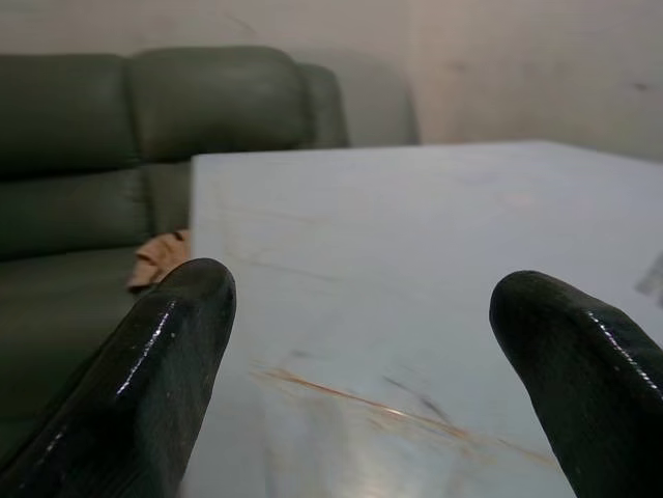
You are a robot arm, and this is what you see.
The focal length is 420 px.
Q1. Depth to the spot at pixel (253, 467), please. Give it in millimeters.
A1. Roughly 178 mm from the viewpoint.

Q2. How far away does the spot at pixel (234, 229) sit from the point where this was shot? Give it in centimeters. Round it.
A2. About 44 cm from the camera.

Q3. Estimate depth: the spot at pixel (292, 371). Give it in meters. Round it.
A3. Around 0.23 m.

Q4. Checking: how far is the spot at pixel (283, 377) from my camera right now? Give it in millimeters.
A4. 231 mm from the camera.

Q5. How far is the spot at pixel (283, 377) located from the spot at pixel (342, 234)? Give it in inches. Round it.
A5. Somewhere around 9 in.

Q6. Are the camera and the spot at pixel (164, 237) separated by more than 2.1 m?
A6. No

